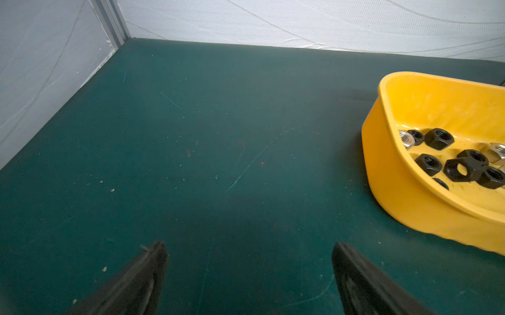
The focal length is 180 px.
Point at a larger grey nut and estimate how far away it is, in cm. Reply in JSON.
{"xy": [439, 139], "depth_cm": 21.0}
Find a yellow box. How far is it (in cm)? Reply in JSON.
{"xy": [423, 102], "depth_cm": 21.4}
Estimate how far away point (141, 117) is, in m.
0.239
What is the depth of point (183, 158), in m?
0.201
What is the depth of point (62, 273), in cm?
13.4
